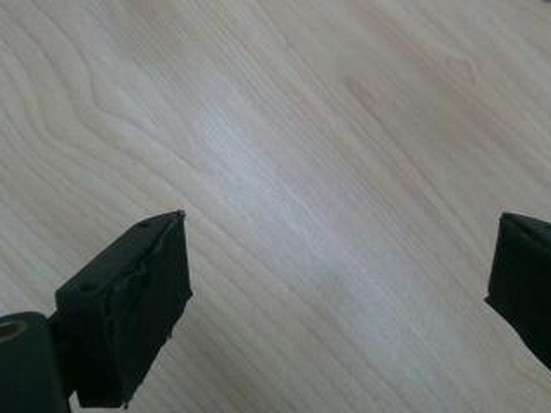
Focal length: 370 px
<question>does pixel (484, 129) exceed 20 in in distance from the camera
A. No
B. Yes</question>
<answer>A</answer>
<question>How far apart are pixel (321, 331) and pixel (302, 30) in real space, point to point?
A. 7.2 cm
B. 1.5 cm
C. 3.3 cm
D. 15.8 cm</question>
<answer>D</answer>
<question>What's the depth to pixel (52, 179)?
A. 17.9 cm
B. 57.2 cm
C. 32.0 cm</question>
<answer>A</answer>
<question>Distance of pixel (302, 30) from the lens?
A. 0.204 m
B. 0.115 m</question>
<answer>A</answer>
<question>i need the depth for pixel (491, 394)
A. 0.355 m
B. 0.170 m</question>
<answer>B</answer>
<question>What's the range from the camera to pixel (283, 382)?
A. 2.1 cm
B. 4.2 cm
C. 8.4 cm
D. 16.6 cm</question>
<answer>D</answer>
